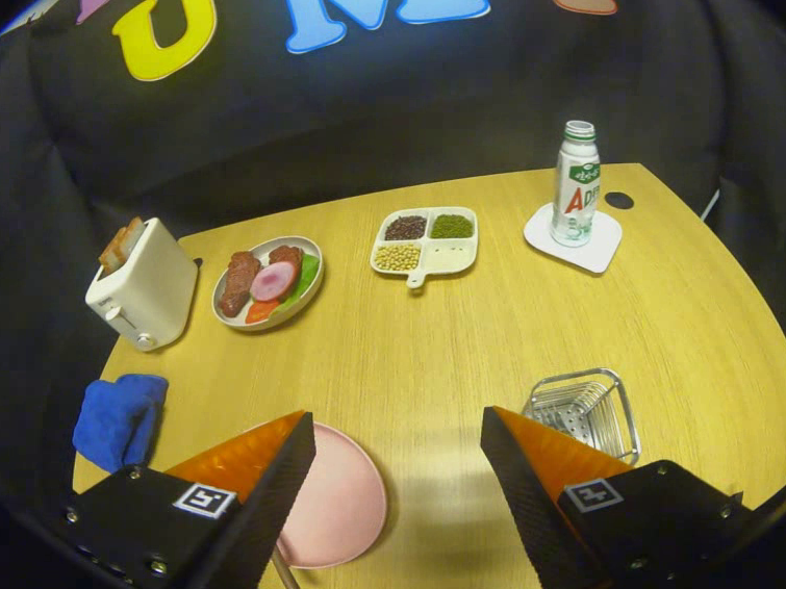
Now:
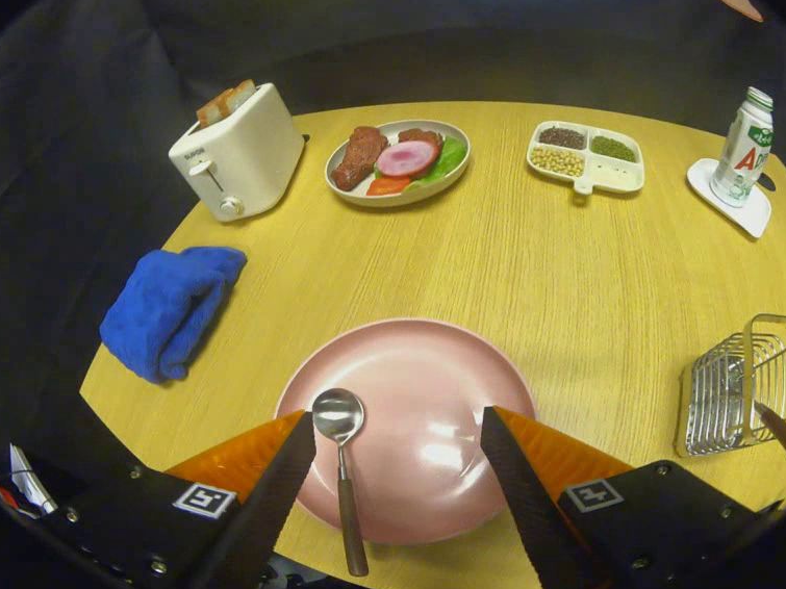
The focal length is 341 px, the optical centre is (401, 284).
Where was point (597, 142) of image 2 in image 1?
[437, 223]
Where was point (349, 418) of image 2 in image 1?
hidden
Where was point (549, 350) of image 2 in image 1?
[394, 428]
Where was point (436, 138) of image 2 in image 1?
[297, 255]
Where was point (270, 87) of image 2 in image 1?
[155, 224]
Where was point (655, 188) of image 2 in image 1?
[491, 256]
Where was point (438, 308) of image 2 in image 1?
[308, 408]
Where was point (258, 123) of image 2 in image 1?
[150, 265]
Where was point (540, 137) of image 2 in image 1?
[385, 234]
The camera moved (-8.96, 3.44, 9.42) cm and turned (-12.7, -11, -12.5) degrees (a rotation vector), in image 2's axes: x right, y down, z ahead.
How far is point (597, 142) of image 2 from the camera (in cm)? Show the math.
Same point in image 1: (437, 223)
Lens distortion: too large to triangulate
Depth by eye ≈ 39.6 cm
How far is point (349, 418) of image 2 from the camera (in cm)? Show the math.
Same point in image 1: hidden, so can't triangulate
Depth by eye ≈ 23.6 cm
